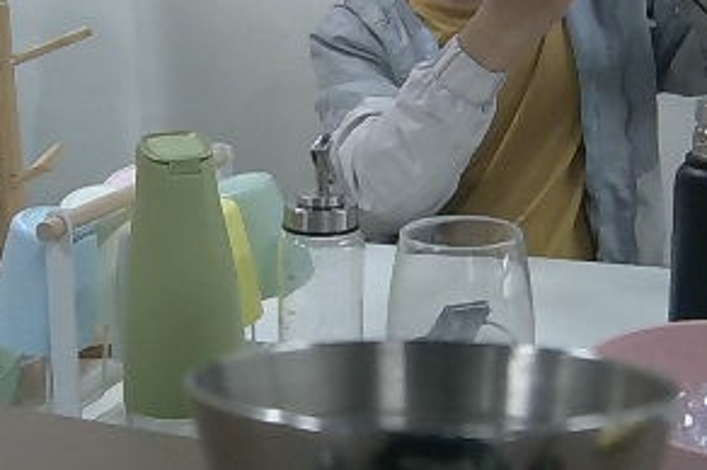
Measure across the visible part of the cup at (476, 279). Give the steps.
Actual size ≈ 6.9 cm
Opposite edges: (391, 279), (529, 279)
Size in pixels = 529 - 391 = 138 px
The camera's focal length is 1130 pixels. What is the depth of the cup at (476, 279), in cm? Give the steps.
Depth = focal length × actual size / size in pixels = 1130 × 6.9 / 138 = 56.5 cm
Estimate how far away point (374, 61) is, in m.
1.326
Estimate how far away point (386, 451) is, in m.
0.148
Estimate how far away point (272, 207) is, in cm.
81.9
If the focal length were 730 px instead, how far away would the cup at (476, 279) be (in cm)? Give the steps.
Depth = focal length × actual size / size in pixels = 730 × 6.9 / 138 = 36.5 cm
